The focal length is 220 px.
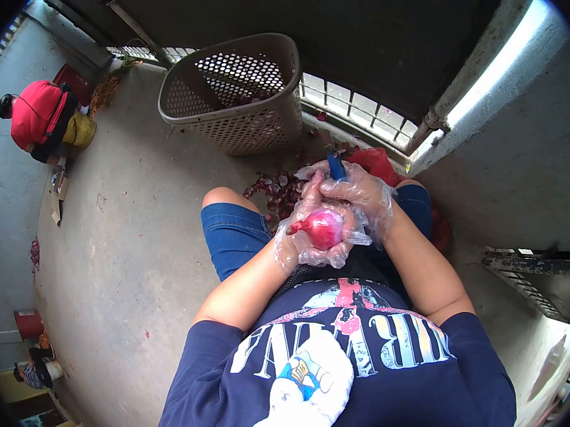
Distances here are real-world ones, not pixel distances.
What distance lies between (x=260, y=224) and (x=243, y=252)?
3.08 inches

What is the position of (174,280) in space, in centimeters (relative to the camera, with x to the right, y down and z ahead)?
(-52.2, 31.8, 91.1)

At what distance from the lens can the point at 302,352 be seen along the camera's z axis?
0.173 m

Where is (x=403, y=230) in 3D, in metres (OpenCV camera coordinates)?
(0.164, 0.023, 0.272)

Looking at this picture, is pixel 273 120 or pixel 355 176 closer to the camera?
pixel 355 176

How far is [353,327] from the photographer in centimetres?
20.7

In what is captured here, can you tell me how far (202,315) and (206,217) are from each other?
0.724ft

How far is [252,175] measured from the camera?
2.889ft

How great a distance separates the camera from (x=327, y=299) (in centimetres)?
27.5

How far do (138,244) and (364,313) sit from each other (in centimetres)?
114.5

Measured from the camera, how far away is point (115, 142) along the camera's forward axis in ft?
3.542

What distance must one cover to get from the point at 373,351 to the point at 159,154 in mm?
1223

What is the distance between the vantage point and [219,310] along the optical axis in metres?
0.290

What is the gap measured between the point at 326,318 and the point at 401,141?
75.3 cm

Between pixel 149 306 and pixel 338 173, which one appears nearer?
pixel 338 173

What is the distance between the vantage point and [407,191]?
450 millimetres

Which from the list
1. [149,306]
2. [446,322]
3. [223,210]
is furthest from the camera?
[149,306]

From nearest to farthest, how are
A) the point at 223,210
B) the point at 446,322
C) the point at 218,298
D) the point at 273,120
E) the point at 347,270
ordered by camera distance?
the point at 446,322, the point at 218,298, the point at 347,270, the point at 223,210, the point at 273,120

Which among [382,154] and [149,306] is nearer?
[382,154]

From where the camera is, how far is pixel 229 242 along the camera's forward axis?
0.426 meters

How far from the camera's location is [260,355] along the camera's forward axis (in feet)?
0.607

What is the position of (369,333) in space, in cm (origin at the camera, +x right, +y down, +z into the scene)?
(9.0, 12.7, 19.5)

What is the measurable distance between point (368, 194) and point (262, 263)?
179 mm
